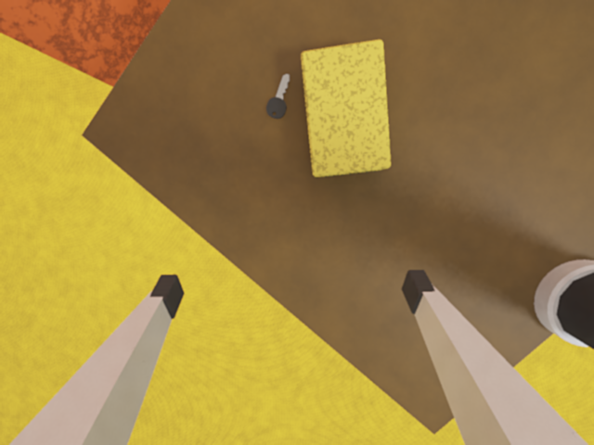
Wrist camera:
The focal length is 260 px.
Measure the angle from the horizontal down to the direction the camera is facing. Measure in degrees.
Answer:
81°
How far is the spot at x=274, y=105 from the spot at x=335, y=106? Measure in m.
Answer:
0.07 m
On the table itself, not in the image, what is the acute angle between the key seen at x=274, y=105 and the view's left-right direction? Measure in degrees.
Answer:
69°
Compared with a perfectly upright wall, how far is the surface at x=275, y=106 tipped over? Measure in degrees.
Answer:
90°
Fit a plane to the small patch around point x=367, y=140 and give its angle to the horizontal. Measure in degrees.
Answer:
0°
